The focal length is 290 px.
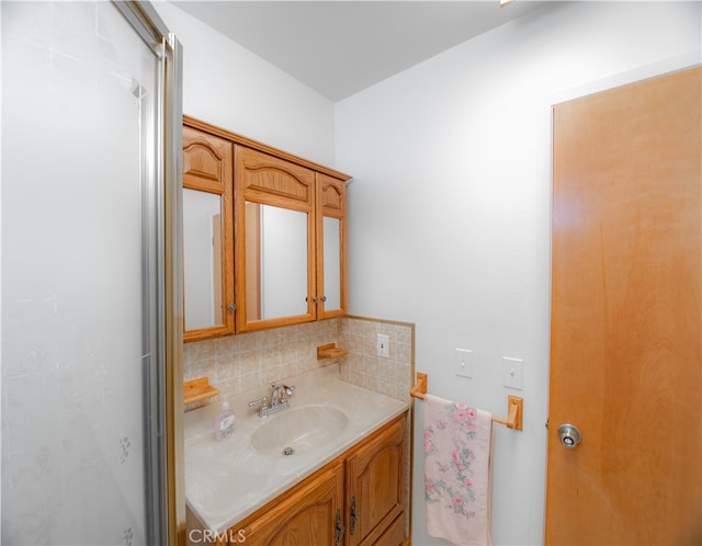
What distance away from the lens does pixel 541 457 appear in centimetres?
113

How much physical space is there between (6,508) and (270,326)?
90 centimetres

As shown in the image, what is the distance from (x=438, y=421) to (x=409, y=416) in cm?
21

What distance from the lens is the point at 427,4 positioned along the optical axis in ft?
3.71

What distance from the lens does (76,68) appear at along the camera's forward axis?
47 cm

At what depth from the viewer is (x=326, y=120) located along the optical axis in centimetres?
178

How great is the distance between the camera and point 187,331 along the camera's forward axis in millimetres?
1022

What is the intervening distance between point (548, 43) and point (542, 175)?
0.50m

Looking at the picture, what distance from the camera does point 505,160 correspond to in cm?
120

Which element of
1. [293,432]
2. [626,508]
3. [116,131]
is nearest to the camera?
[116,131]

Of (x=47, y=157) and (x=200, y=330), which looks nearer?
(x=47, y=157)

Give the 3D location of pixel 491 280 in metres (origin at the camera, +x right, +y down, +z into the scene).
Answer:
(0.61, 0.03, 1.24)

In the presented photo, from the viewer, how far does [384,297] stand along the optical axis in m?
1.59

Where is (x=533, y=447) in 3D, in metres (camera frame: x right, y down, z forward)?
(0.73, 0.70, 1.15)

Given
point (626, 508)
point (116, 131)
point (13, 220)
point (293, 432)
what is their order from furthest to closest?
point (293, 432), point (626, 508), point (116, 131), point (13, 220)

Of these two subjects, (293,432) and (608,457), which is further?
(293,432)

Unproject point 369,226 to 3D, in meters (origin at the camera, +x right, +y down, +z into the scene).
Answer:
(0.10, -0.27, 1.65)

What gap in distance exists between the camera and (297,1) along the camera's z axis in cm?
113

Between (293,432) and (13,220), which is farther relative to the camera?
(293,432)

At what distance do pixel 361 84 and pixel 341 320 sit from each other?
4.55ft

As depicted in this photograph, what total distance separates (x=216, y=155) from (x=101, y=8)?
61 centimetres

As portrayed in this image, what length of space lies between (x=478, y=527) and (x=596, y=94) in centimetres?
172

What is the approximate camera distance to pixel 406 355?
1.50 meters
